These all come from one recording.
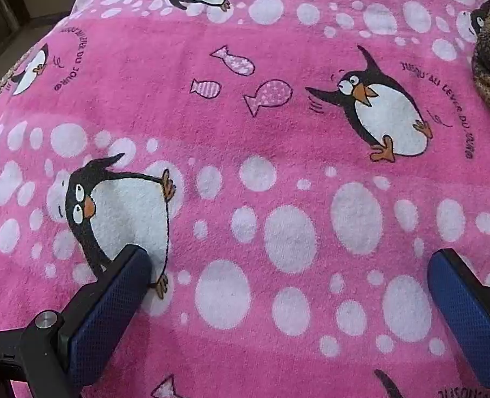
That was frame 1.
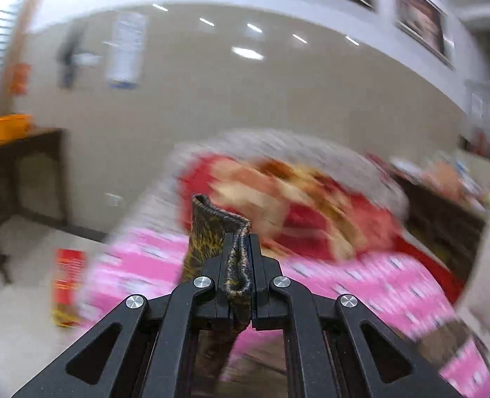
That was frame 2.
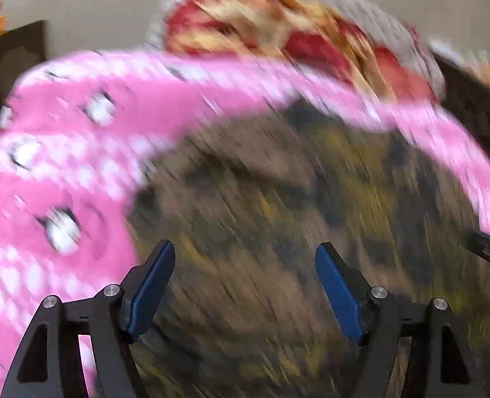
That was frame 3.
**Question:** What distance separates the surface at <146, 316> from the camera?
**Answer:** 2.9 inches.

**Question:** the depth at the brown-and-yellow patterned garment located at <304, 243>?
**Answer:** 6.6 inches.

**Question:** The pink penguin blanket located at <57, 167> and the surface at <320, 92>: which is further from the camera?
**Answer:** The surface at <320, 92>.

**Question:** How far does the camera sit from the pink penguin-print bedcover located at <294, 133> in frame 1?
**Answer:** 4.8 inches.

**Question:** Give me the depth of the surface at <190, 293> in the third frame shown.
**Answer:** 5.3 inches.

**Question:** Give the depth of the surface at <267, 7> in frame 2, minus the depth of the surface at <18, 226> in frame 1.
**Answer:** 34.5 inches.

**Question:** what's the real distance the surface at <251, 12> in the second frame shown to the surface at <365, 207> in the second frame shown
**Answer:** 52.4 inches.

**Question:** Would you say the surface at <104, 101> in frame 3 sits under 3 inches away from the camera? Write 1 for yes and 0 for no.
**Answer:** 0

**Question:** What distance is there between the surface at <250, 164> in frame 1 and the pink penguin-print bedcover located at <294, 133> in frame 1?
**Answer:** 0.8 inches.

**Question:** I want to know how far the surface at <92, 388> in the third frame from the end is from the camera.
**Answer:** 3.5 inches.

